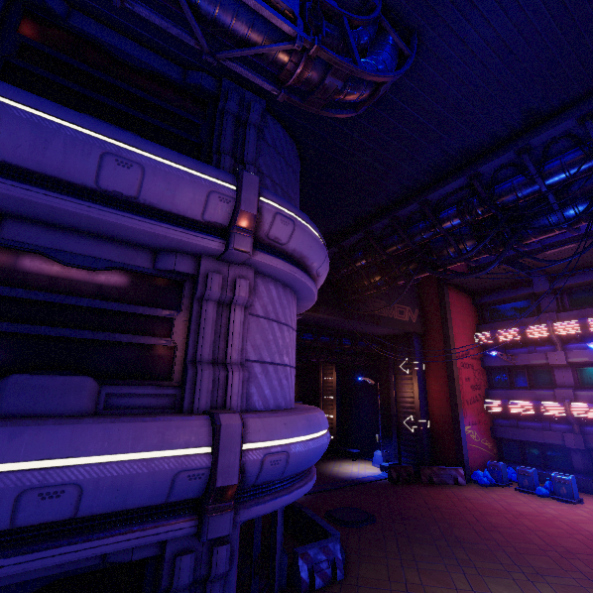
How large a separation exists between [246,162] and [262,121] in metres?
1.38

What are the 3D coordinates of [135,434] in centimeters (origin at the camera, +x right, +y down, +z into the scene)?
(-225, 193, 451)

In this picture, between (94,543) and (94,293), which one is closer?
(94,543)

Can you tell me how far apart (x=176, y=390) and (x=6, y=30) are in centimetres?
710

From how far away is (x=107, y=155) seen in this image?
16.6 feet

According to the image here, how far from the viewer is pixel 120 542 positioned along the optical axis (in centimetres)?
435

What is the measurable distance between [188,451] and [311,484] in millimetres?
3535

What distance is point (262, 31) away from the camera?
4.66 meters

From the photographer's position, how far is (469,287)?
2312 centimetres

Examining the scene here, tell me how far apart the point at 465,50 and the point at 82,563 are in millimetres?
12098

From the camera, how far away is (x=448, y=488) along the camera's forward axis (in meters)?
17.7

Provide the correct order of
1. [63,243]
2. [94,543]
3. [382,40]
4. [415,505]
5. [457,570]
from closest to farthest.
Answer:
[94,543] → [63,243] → [382,40] → [457,570] → [415,505]

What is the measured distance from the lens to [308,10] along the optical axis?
16.7 feet

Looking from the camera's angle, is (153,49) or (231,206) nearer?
(231,206)

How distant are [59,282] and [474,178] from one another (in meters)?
11.9

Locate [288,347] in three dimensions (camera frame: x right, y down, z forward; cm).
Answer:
(-20, 127, 795)

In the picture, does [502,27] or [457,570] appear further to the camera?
[457,570]

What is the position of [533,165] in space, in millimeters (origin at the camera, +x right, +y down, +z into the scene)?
(7263, -4019, 9505)

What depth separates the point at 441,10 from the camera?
254 inches

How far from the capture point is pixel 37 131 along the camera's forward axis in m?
4.62

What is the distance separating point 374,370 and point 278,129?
71.0ft

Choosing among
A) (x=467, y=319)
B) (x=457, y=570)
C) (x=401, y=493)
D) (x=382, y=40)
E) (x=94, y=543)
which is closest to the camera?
(x=94, y=543)

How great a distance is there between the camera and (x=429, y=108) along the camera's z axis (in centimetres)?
870
